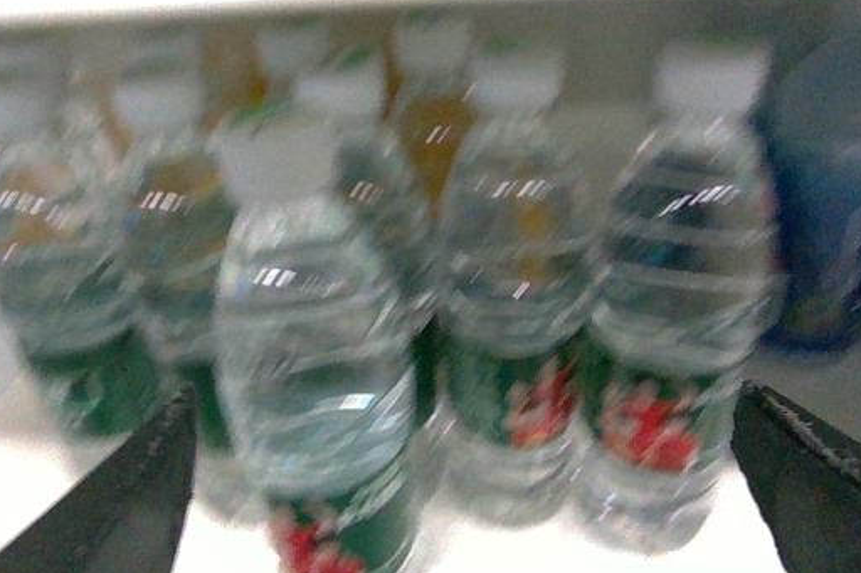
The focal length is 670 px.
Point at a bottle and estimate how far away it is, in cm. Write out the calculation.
Position in the image: (313, 362)
Endpoints: (221, 382), (409, 369)
Size in the image = √((409 - 221)² + (382 - 369)²) = 188 px
Actual size ≈ 5.9 cm
Distance = focal length · actual size / size in the image = 670 · 5.9 / 188 = 21.0 cm
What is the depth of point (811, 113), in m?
0.341
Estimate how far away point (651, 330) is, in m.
0.243
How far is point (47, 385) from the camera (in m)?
0.296
